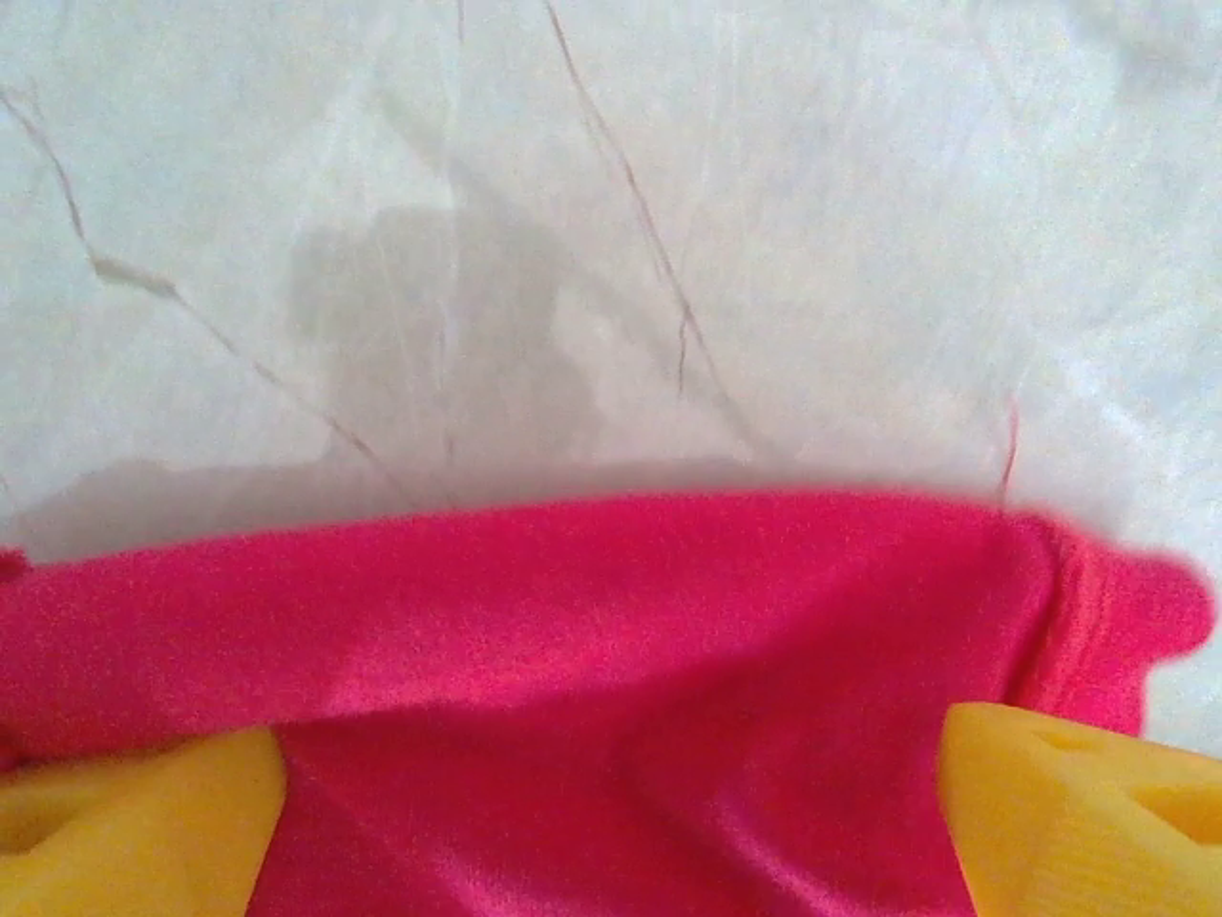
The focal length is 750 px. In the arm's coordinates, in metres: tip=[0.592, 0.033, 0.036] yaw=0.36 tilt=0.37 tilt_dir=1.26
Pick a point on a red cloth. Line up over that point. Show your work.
Red cloth: pixel (642, 705)
Going straight down, the gripper lands at: (594, 719)
Offset right in the picture ≈ 0.007 m
Offset up in the picture ≈ 0.001 m
Picture right, in the arm's axes = (cos(yaw), sin(yaw)) = (cos(0.36), sin(0.36)) = (0.936, 0.352)
Picture up, in the arm's axes = (-sin(yaw), cos(yaw)) = (-0.352, 0.936)
Move = offset right × picture right + offset up × picture up = 0.007 × (0.936, 0.352) + 0.001 × (-0.352, 0.936) = (0.006, 0.003) m
Target = tip + move = (0.592, 0.033) + (0.006, 0.003) = (0.598, 0.036) m
Length of the move = √(0.006² + 0.003²) = 0.007 m
Lined up to begin with (within 0.02 m)? 0.007 < 0.02, so yes
